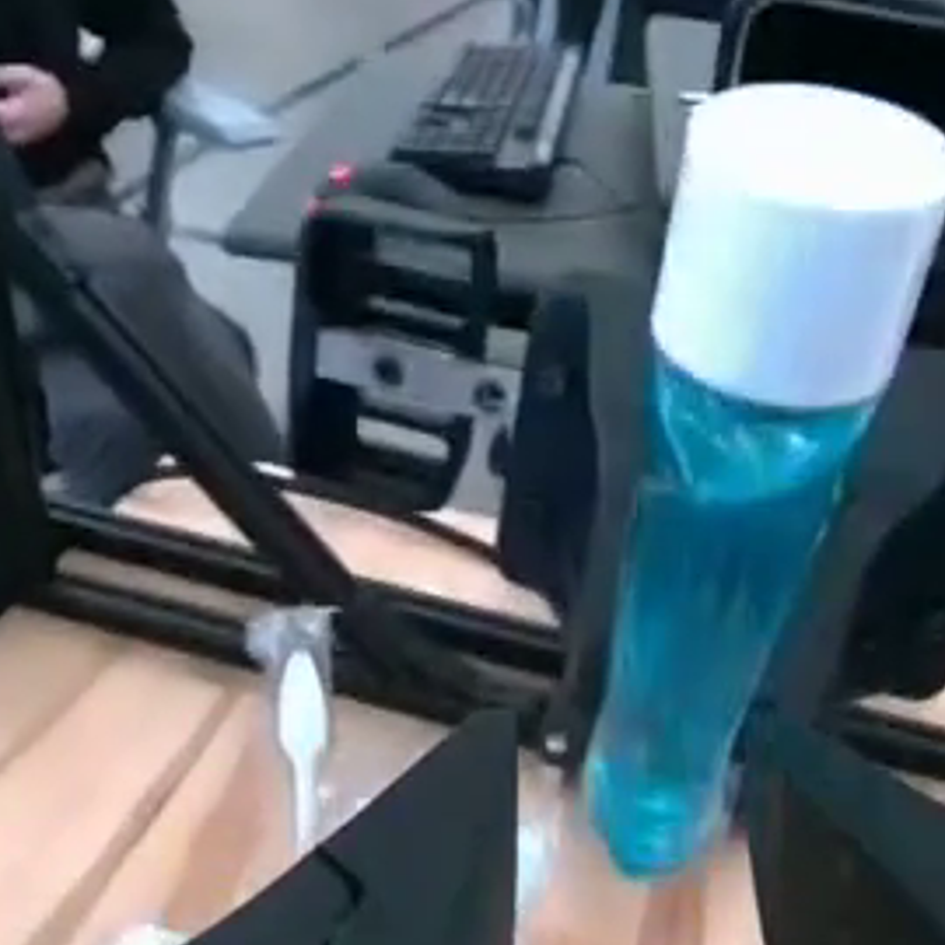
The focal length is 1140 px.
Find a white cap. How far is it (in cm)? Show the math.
Position in the image: (817, 169)
Opposite edges: (762, 399), (839, 90)
Apparent size = √((839 − 762)² + (399 − 90)²) = 318 px
True size ≈ 2.6 cm
Depth = focal length × true size / apparent size = 1140 × 2.6 / 318 = 9.3 cm
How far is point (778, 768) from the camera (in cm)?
9.5
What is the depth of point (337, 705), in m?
0.58
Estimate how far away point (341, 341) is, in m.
0.21
